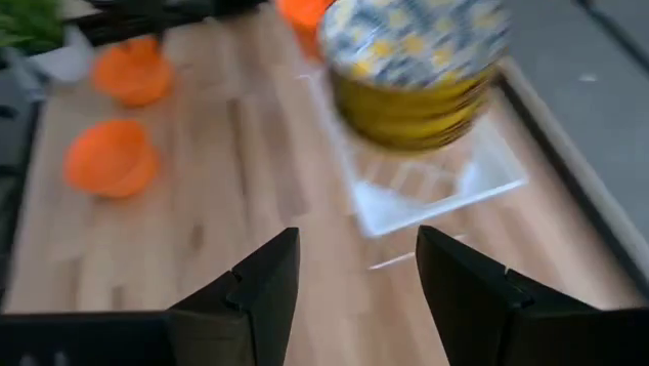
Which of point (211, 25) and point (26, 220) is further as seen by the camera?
point (211, 25)

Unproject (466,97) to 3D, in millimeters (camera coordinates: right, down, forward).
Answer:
(87, -52, 201)

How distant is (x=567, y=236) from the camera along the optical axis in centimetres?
38.9

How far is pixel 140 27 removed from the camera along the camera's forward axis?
2.123 ft

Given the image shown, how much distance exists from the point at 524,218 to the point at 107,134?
58.4 cm

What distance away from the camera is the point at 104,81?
1.790 ft

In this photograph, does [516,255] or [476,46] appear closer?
[476,46]

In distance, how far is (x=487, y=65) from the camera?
0.659 feet

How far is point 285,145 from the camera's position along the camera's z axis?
1.625ft

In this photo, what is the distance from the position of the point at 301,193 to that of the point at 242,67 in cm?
27.4

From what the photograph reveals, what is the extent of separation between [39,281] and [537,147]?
68.8 cm

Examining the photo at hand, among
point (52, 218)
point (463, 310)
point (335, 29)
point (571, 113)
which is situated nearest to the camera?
point (463, 310)

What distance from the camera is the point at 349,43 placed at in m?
0.239

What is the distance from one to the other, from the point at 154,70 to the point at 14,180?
0.271m

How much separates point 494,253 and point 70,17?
2.862 feet

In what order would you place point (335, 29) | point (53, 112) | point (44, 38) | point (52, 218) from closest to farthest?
point (335, 29)
point (52, 218)
point (44, 38)
point (53, 112)

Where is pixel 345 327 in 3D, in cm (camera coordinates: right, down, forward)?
(2.4, 16.2, 37.1)

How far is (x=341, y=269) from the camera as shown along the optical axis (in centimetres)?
40.2

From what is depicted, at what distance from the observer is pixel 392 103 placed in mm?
201

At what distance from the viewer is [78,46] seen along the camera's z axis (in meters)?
0.582

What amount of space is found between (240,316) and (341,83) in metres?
0.181

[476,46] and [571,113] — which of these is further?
[571,113]

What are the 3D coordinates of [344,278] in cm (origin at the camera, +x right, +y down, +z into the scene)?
(2.4, 11.3, 39.6)
